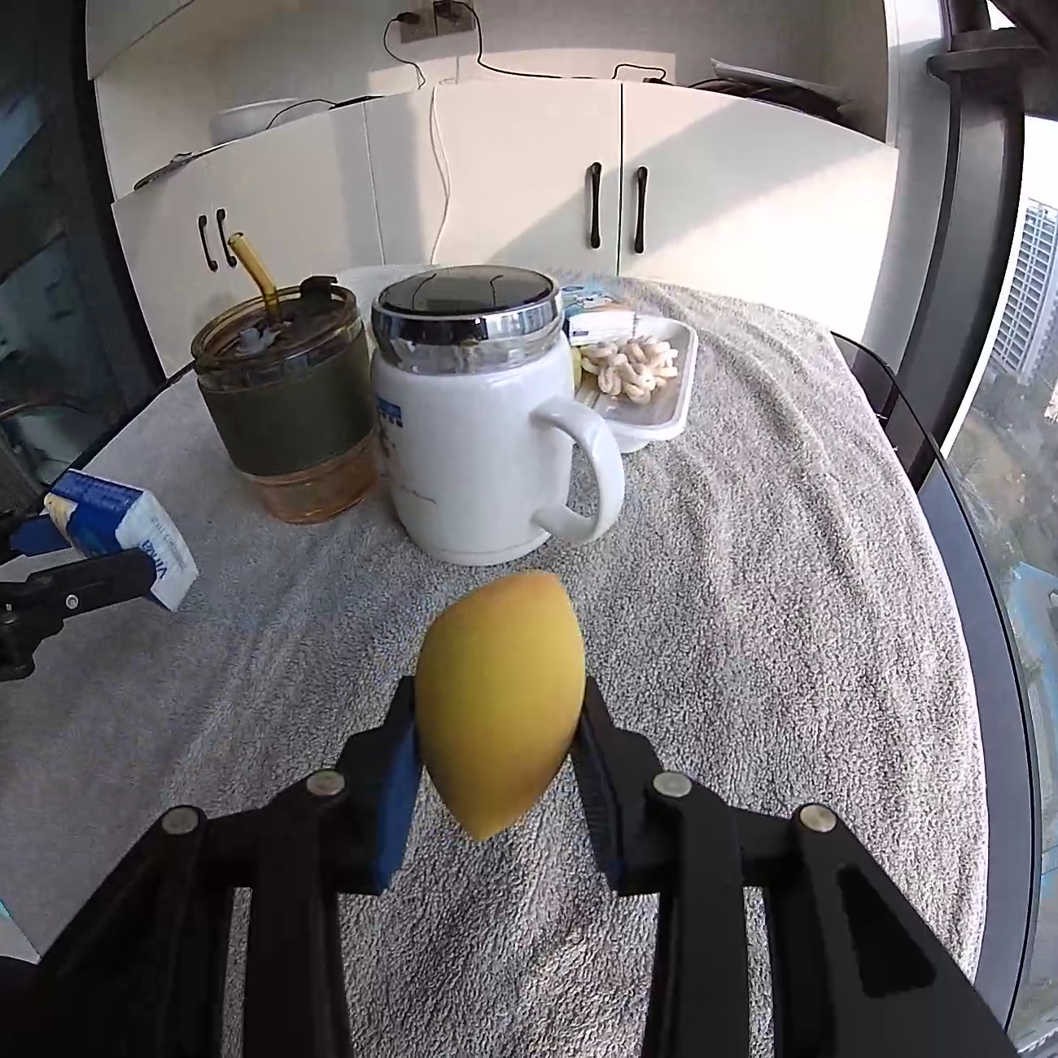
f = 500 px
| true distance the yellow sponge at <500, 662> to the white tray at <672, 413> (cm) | 22 |
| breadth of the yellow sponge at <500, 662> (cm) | 3 |
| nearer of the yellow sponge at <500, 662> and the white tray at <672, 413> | yellow sponge |
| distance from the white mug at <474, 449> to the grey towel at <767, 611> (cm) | 15 |
